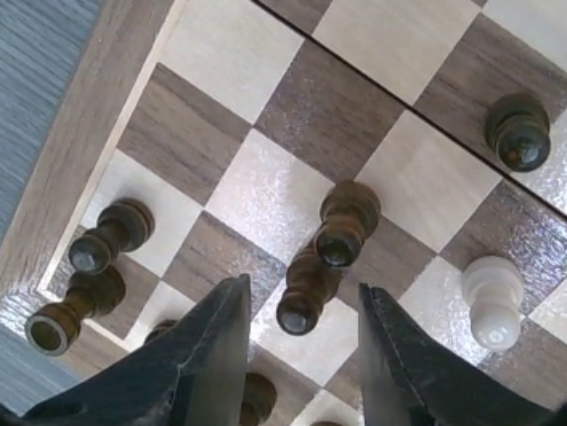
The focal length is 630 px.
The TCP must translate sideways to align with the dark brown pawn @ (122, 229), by 5.1cm to the left.
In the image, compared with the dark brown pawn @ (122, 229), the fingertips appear lower.
